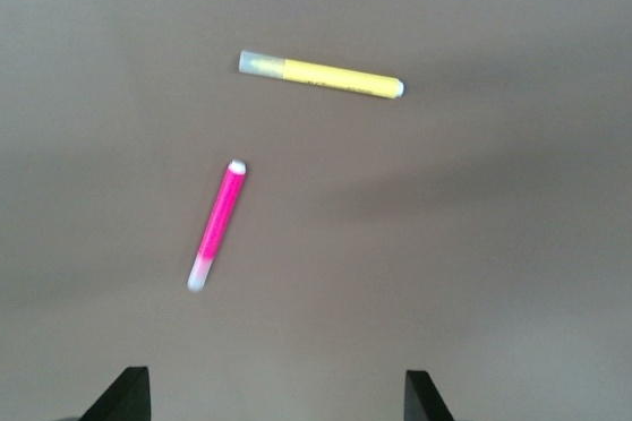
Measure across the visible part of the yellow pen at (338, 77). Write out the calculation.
Actual span ≈ 13.2 cm
Opposite edges: (239, 60), (403, 89)
Span in pixels = √((403 - 239)² + (89 - 60)²) = 167 px
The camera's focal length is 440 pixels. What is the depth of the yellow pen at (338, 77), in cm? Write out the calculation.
Depth = focal length × actual span / span in pixels = 440 × 13.2 / 167 = 34.8 cm
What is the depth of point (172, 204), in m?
0.395
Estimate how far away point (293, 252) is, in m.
0.423
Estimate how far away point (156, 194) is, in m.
0.390
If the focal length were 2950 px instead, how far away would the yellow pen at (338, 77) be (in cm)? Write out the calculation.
Depth = focal length × actual span / span in pixels = 2950 × 13.2 / 167 = 233.2 cm
